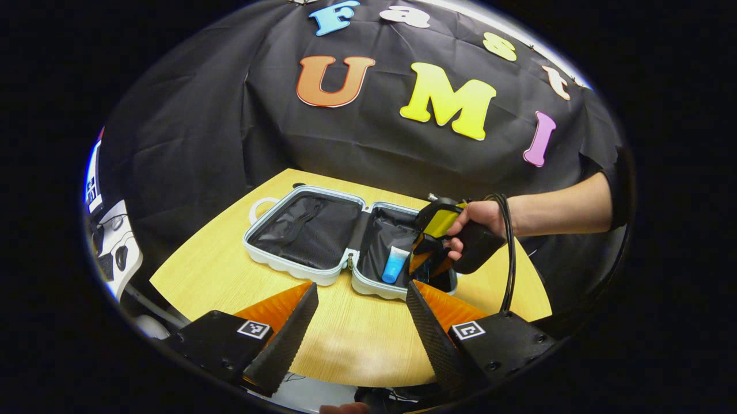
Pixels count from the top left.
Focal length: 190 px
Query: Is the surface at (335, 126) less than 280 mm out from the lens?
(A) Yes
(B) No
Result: B
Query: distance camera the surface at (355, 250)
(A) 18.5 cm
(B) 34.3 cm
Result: B
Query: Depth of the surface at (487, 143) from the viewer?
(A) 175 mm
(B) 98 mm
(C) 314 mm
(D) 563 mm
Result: D
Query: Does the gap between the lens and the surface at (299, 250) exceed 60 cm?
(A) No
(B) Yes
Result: A
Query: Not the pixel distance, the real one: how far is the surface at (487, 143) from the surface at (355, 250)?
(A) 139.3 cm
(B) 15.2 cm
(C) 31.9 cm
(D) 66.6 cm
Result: D
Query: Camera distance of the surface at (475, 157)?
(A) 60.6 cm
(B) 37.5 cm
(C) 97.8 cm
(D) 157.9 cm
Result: A
